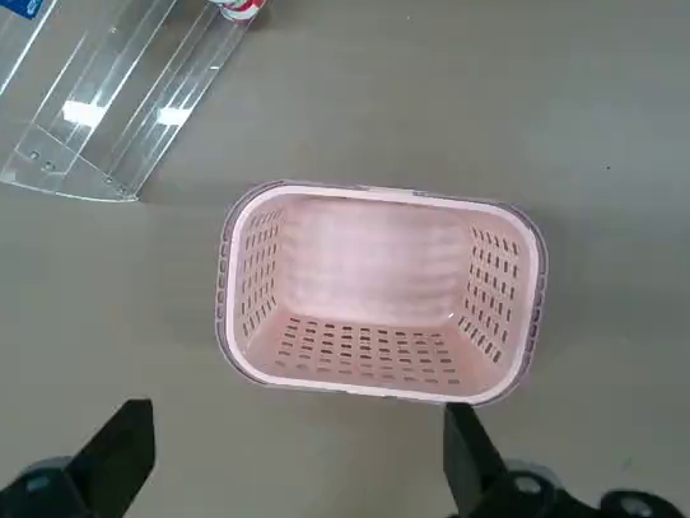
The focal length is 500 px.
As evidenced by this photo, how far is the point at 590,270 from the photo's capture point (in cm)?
63.0

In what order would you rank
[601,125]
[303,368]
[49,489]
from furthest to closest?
[601,125], [303,368], [49,489]

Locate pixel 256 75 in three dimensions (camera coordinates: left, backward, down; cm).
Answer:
(10.8, -59.2, -22.3)

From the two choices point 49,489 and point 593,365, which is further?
point 593,365

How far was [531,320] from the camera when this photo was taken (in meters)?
0.461

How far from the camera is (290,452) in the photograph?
679 mm

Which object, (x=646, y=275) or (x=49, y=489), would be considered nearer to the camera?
(x=49, y=489)

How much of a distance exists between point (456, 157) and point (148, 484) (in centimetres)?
61.3

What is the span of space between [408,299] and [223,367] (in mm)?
261

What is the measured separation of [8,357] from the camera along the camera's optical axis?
0.659m

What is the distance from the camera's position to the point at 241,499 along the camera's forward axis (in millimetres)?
693

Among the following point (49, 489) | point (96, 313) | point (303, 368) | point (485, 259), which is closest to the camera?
point (49, 489)

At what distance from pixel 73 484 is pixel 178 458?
2.150ft

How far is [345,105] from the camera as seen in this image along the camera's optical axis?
23.53 inches

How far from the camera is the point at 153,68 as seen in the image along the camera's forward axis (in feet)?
1.928

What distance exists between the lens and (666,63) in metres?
0.585

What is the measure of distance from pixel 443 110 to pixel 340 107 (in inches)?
4.91

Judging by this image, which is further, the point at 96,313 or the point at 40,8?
the point at 96,313

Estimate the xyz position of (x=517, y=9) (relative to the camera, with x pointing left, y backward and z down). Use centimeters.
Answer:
(-20.2, -57.6, -29.3)

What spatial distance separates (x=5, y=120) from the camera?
1.956ft

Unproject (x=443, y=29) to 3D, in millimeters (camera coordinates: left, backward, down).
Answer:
(-117, -581, -271)

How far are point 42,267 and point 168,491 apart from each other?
0.356 metres

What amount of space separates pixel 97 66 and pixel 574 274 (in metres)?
0.648
